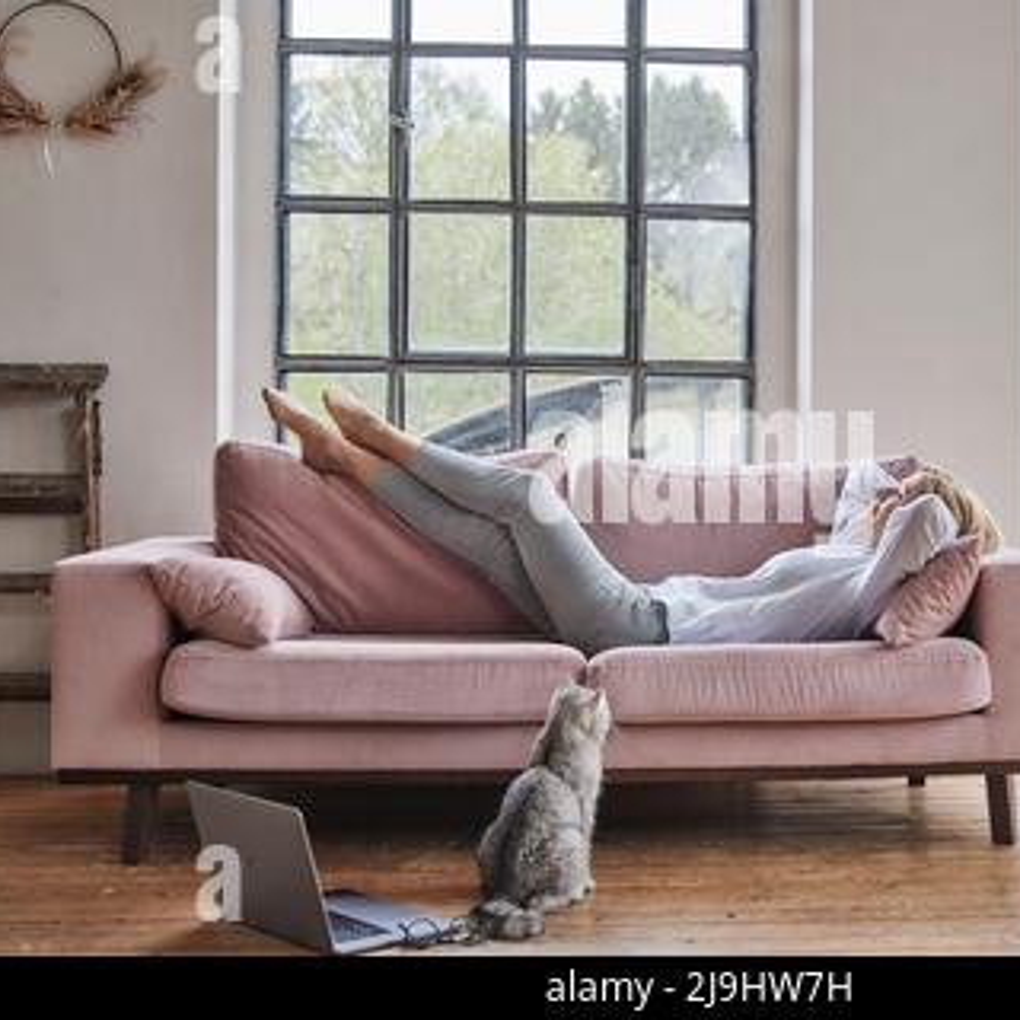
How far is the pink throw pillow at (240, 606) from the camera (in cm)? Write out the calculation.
Edges: (152, 584), (312, 619)
True span: about 32.9 cm
Apparent span = sqrt((312 - 152)^2 + (619 - 584)^2) = 164 px
Focal length: about 1630 px
Depth = focal length * true span / apparent span = 1630 * 32.9 / 164 = 327.0 cm
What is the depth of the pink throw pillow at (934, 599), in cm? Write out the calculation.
Edges: (873, 634), (980, 547)
True span: about 28.3 cm
Apparent span = sqrt((980 - 873)^2 + (634 - 547)^2) = 138 px
Depth = focal length * true span / apparent span = 1630 * 28.3 / 138 = 334.3 cm
